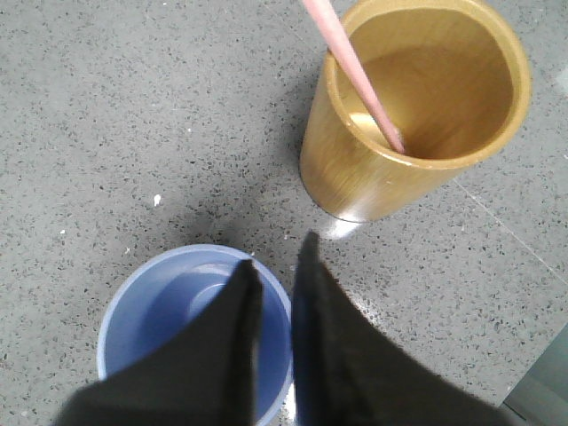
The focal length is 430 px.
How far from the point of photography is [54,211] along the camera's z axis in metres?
0.28

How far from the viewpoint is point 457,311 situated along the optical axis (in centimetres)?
28.0

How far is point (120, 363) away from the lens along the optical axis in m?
0.18

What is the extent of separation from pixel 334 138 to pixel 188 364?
12.8cm

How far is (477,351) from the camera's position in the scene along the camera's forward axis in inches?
10.83

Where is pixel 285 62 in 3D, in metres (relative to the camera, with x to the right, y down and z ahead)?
(0.000, -0.094, 0.314)

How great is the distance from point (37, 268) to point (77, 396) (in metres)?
0.25

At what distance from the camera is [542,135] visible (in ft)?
1.01

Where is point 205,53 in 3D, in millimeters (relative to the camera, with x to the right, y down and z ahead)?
(-57, -100, 313)

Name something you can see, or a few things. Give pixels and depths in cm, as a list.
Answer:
- single thin pale pink chopstick [355,72]: 17.7 cm
- taller yellow-brown bamboo cylinder [398,169]: 16.8 cm
- smooth periwinkle-blue cup [146,311]: 20.8 cm

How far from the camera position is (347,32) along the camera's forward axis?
17.8 cm

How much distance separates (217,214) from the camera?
0.29 m

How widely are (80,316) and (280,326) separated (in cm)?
15.0

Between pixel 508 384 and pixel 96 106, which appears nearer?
pixel 508 384

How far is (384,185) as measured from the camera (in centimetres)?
19.0

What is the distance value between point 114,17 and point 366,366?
321 millimetres

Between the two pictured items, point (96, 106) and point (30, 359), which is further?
point (96, 106)

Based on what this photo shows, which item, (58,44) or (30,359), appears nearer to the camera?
(30,359)
